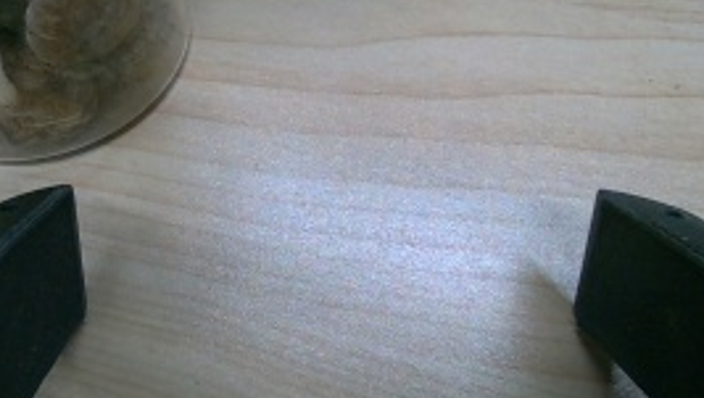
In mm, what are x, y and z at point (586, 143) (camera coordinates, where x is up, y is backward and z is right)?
(11, -122, 47)

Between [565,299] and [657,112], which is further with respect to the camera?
[657,112]

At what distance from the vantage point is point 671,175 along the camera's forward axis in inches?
4.77

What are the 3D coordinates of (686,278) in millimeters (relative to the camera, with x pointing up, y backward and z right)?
(-9, -72, 38)

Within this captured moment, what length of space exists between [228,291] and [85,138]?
40mm

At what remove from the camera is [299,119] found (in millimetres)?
117

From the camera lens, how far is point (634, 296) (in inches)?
3.18

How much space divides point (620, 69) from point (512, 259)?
0.054 metres

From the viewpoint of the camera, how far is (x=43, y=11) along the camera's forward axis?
0.264 ft

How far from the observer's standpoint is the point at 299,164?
0.369 feet

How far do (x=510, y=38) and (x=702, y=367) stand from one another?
0.272ft

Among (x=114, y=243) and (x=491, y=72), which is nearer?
(x=114, y=243)

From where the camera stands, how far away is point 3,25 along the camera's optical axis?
0.080 metres

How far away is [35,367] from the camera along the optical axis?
68mm

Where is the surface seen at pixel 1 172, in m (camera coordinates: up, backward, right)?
(0.005, -0.104, -0.068)

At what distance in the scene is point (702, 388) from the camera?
71 mm

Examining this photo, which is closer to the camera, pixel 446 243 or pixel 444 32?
pixel 446 243

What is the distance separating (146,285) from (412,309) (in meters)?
0.047

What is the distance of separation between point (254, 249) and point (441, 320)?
0.035 meters

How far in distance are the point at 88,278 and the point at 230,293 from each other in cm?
2.6

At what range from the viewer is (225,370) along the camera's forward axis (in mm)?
94
